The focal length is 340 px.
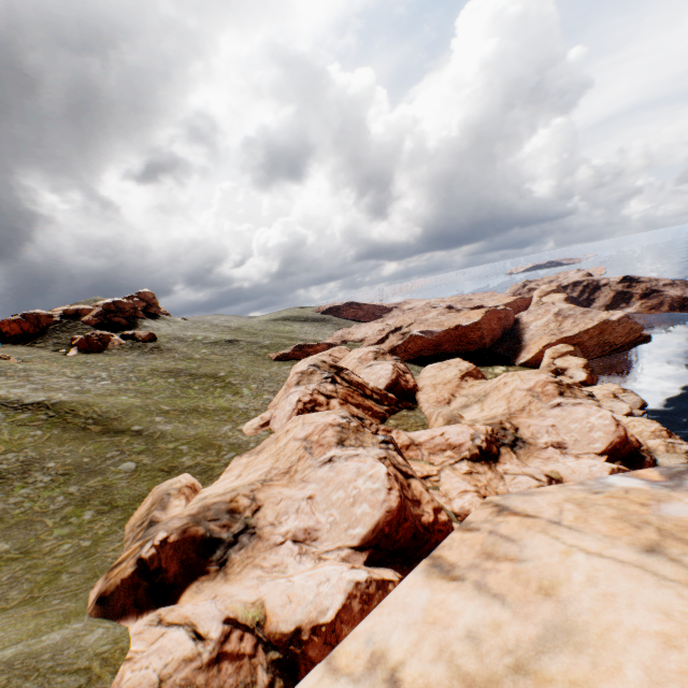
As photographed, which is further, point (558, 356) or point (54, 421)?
point (558, 356)

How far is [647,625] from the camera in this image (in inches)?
84.0

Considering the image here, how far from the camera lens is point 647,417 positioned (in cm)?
4466

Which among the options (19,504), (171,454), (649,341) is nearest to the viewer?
(19,504)

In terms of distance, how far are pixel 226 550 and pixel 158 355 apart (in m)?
51.2

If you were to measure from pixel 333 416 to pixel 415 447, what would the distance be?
35.5 feet

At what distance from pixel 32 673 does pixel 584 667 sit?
1816cm

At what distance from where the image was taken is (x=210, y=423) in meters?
37.7

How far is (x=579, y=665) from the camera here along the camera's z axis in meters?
2.05

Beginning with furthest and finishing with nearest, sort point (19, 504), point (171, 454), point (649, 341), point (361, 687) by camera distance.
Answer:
point (649, 341) > point (171, 454) > point (19, 504) > point (361, 687)

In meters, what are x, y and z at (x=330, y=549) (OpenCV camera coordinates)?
(-0.70, 10.66, 17.81)

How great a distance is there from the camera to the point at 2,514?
2177cm

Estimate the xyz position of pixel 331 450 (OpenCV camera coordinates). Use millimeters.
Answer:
(-868, 7511, 24156)

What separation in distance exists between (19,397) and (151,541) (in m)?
29.5

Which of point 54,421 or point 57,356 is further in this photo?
point 57,356

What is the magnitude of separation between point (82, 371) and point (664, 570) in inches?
2469

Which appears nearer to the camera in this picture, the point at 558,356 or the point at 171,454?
the point at 171,454

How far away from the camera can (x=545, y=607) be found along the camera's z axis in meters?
2.54

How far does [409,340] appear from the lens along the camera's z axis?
229 ft

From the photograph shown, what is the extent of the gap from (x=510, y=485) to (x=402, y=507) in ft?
49.6

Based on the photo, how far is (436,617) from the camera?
2867 millimetres

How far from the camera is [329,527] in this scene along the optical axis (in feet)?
63.2

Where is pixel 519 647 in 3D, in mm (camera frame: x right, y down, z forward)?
(1185, 2047, 2318)
